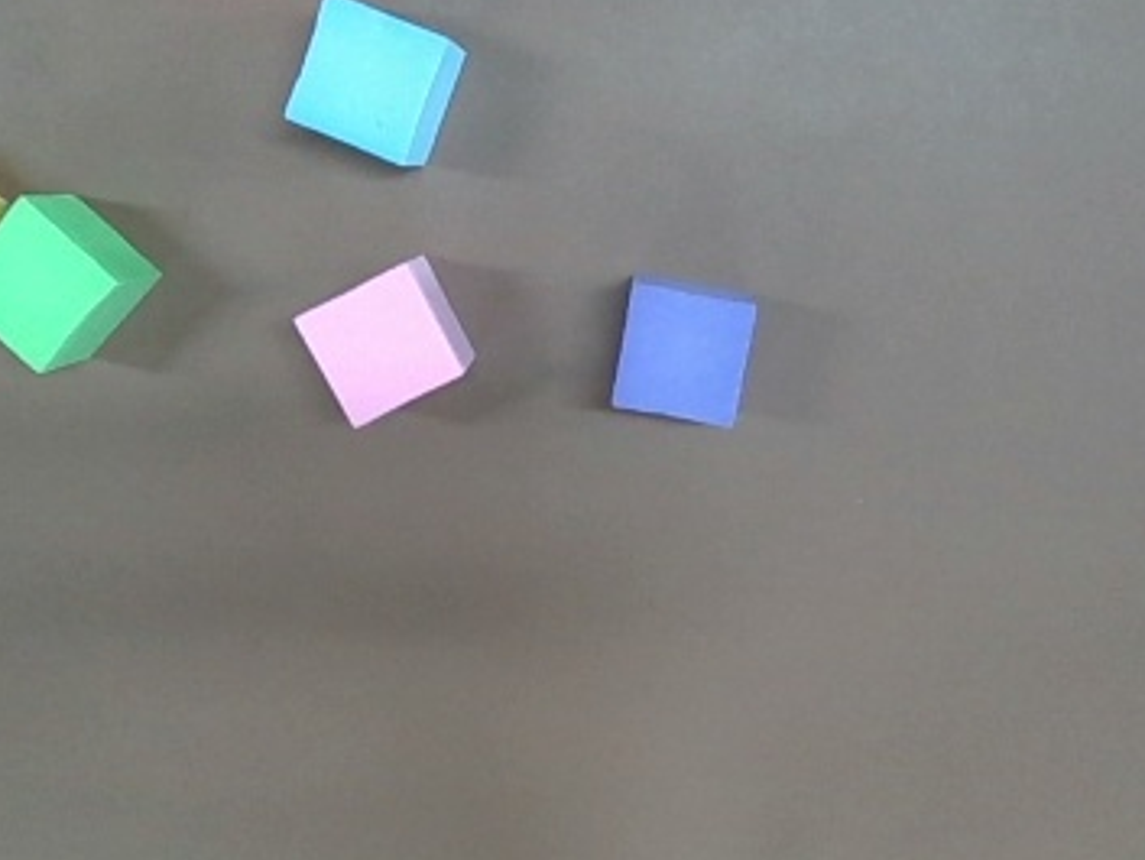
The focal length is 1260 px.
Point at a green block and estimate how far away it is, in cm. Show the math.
Location: (53, 280)
Edge pixels: (0, 341), (101, 223)
Size in pixels = sqrt((101 - 0)**2 + (341 - 223)**2) = 155 px
Real size ~ 7.6 cm
Distance from the camera = focal length * real size / size in pixels = 1260 * 7.6 / 155 = 61.8 cm
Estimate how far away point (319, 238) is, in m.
0.65
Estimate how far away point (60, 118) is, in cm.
63.5
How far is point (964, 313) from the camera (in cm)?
64.7
